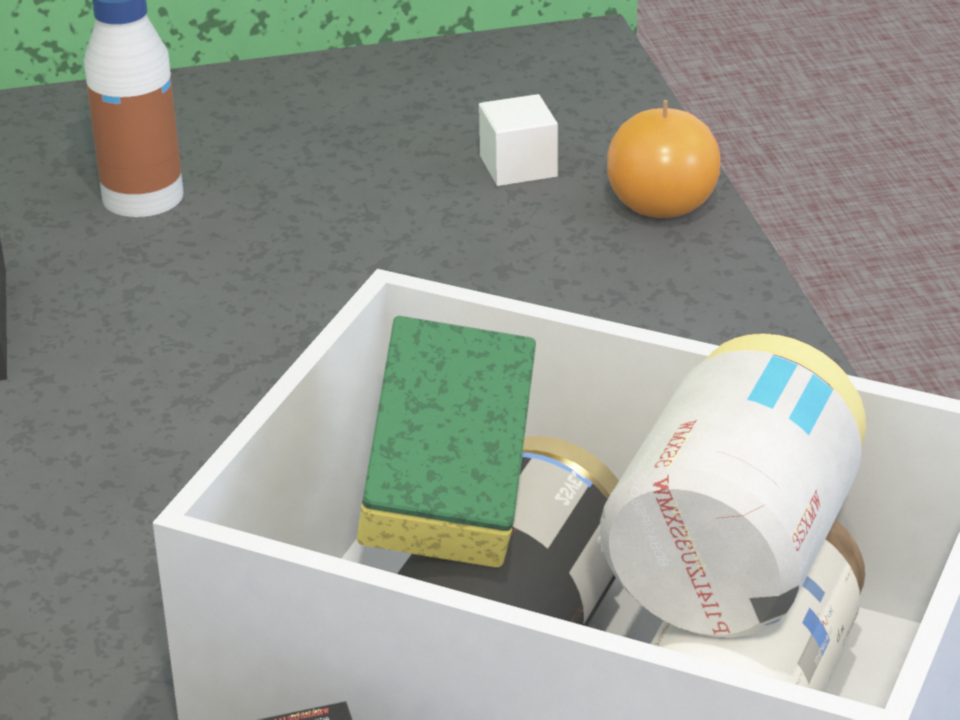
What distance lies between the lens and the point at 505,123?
51.65 inches

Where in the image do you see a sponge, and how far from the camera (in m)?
(448, 442), 0.904 m

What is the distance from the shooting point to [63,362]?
1184 millimetres

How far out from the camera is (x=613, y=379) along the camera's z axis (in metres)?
0.996

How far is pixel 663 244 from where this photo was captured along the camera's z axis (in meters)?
1.270

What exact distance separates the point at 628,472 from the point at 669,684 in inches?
3.73

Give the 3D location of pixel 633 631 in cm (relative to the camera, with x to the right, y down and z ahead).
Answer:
(6.8, 12.0, 99.7)

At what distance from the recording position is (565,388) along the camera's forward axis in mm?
1010

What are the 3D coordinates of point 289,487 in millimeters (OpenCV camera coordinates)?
(-82, 55, 971)

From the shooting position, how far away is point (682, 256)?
125.9 cm

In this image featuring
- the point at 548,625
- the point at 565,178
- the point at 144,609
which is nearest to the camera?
the point at 548,625

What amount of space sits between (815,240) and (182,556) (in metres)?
1.821

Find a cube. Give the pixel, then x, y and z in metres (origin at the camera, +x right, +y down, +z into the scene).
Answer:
(518, 140), at (0.022, -0.128, 1.311)

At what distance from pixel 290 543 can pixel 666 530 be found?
0.654 feet

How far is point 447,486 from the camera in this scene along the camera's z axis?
0.892 meters

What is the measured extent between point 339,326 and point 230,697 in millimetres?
174

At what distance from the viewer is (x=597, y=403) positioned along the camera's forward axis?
1.007 meters

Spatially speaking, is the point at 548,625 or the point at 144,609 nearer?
the point at 548,625
